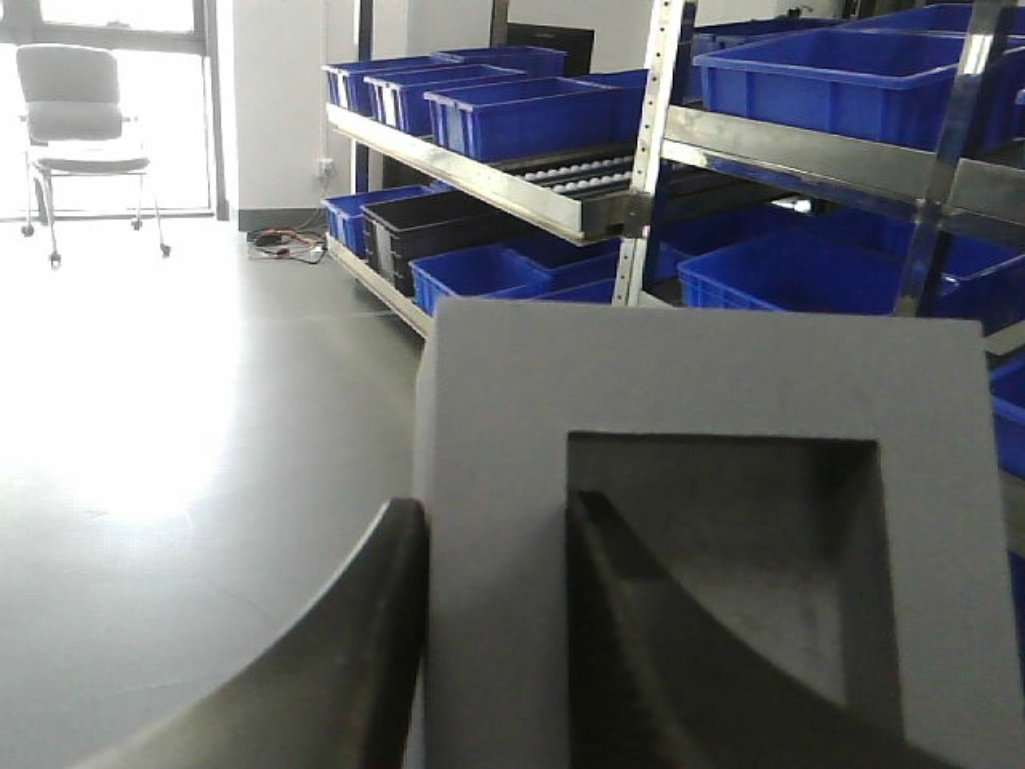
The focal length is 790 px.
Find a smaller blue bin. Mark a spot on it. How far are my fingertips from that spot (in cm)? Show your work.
Where the fingertips would meet: at (496, 550), depth ≈ 12.0 cm
Smaller blue bin: at (489, 271), depth ≈ 270.2 cm
Ahead = object depth - fingertip depth = 270.2 - 12.0 = 258.2 cm
Right of the fingertips ≈ -2.0 cm
Down from the fingertips ≈ -30.9 cm
Distance = sqrt(ahead^2 + right^2 + down^2) = sqrt(258.2^2 + (-2.0)^2 + (-30.9)^2) = 260.1 cm
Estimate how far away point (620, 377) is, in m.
0.12
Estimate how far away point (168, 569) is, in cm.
168.6
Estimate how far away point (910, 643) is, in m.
0.12
